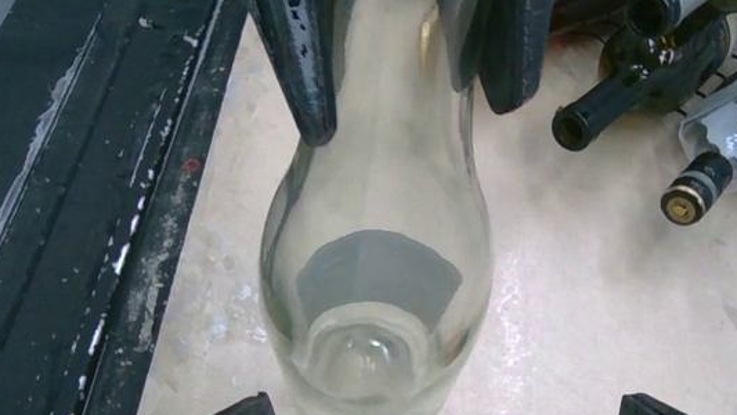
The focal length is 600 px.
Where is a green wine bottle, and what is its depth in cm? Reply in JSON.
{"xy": [654, 68], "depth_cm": 42.2}
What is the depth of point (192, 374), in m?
0.313
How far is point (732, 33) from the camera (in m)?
0.464
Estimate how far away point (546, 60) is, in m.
0.498
